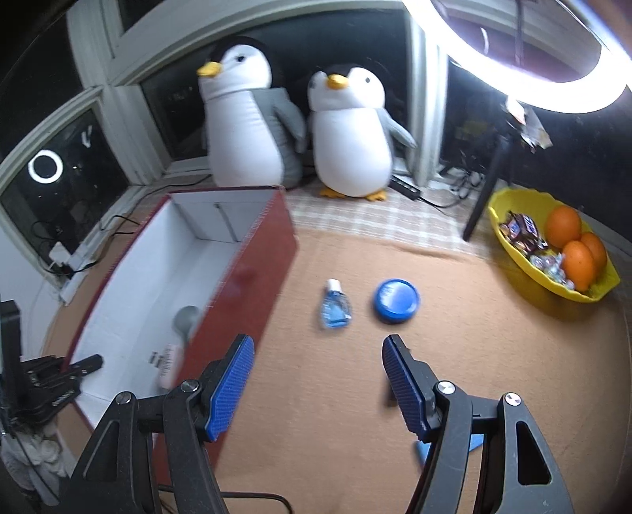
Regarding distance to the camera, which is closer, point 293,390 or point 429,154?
point 293,390

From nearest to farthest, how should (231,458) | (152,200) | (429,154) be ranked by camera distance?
(231,458) → (429,154) → (152,200)

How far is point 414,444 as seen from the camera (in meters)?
0.174

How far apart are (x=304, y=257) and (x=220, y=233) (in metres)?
0.139

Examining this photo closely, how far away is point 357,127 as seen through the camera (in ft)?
0.929

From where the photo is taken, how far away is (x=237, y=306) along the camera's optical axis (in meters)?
0.202

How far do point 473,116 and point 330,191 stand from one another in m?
0.284

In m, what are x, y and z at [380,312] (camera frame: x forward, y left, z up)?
(0.250, -0.067, -0.039)

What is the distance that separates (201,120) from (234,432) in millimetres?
627

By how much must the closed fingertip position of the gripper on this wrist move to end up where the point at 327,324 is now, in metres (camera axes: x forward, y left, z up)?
(0.123, -0.010, -0.015)

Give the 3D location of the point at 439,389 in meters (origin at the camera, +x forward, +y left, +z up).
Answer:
(0.070, -0.043, -0.040)

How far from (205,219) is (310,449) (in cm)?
32.5

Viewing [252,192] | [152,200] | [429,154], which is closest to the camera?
[252,192]

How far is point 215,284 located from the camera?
12.38 inches

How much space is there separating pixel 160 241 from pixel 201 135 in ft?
1.222

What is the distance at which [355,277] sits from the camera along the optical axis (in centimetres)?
29.2

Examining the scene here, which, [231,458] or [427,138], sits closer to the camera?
[231,458]

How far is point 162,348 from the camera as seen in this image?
264mm

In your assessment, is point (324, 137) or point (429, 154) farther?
point (429, 154)

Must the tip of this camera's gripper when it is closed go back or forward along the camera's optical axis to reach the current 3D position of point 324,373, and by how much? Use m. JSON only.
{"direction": "forward", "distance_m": 0.101}

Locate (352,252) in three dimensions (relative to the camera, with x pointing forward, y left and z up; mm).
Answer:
(315, -46, 29)

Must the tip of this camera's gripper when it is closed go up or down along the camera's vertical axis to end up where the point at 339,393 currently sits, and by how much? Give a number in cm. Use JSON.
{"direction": "down", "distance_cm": 7.8}

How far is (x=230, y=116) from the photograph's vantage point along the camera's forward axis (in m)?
0.297

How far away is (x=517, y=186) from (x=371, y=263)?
359 mm

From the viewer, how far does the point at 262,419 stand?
20.8 centimetres

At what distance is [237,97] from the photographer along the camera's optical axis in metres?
0.276

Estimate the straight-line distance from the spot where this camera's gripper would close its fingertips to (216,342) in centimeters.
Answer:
9.8
